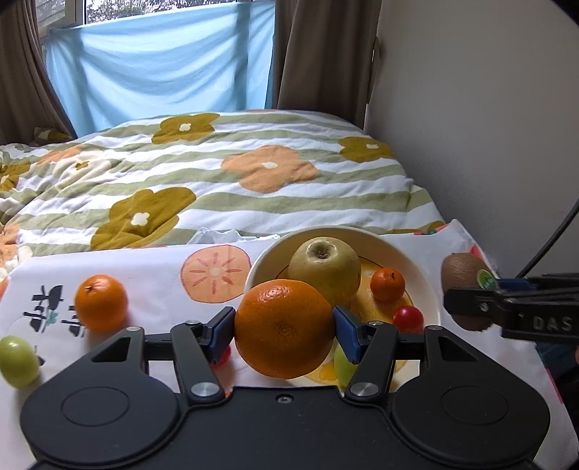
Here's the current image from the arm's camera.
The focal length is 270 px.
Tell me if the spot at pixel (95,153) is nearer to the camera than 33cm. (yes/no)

no

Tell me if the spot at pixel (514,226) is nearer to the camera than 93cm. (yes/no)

yes

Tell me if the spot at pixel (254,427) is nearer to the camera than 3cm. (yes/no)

no

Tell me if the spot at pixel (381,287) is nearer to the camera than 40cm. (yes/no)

yes

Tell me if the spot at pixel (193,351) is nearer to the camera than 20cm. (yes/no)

yes

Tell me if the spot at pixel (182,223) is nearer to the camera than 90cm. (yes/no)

yes

